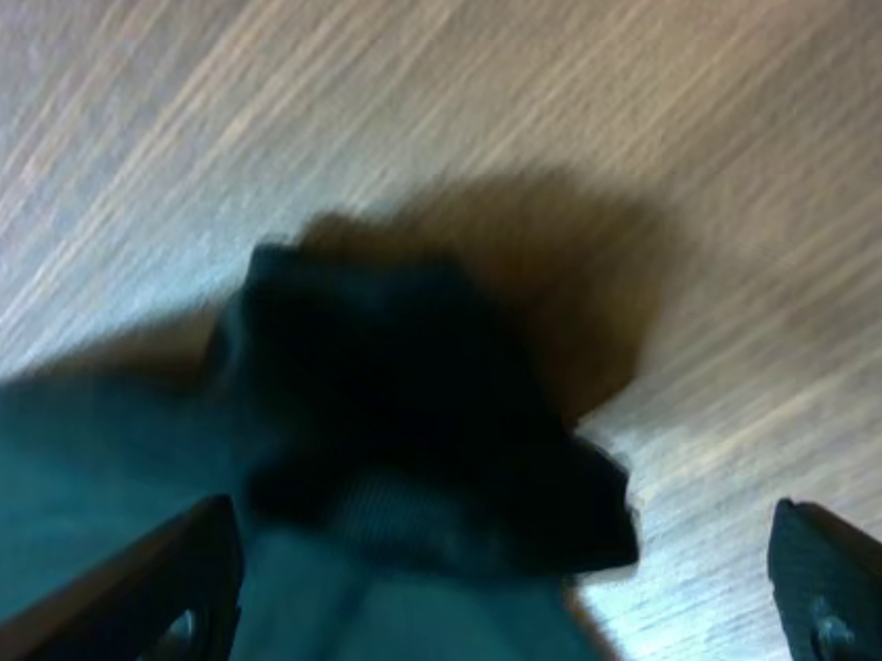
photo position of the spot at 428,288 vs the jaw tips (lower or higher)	higher
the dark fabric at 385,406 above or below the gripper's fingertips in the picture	above
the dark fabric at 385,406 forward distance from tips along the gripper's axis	5 centimeters
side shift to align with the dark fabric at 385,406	3 centimeters left
